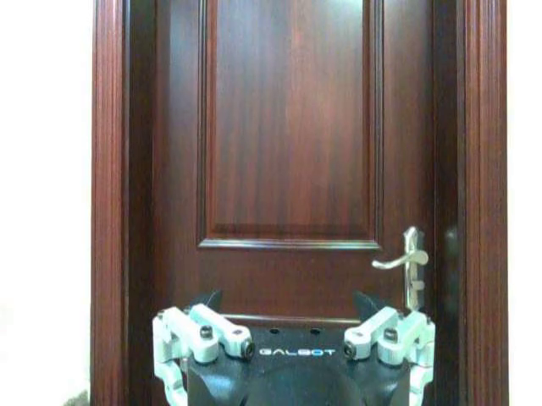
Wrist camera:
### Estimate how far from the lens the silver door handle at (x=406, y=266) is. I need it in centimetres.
61.9 cm or so.

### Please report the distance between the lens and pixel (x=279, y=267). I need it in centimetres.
It's about 65.8 cm away.

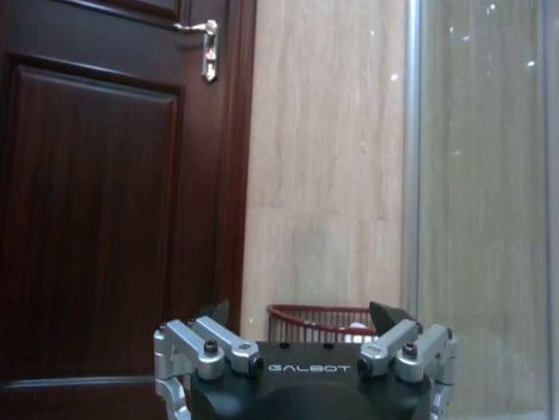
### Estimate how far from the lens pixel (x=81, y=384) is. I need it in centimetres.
76.8 cm or so.

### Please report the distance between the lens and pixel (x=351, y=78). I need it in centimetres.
It's about 91.0 cm away.

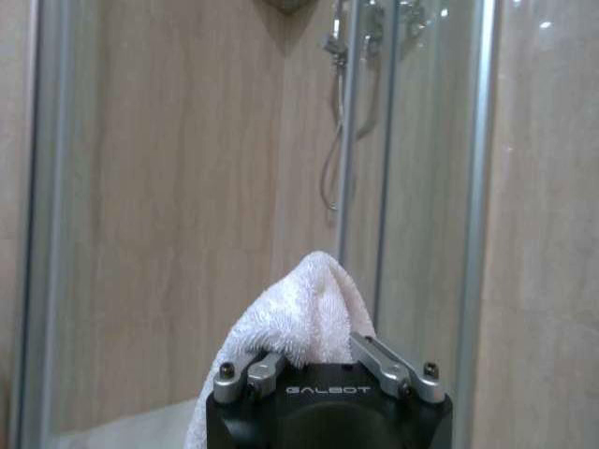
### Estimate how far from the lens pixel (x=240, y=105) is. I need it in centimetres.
101.6 cm or so.

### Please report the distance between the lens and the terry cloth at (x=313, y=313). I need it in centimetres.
It's about 16.1 cm away.

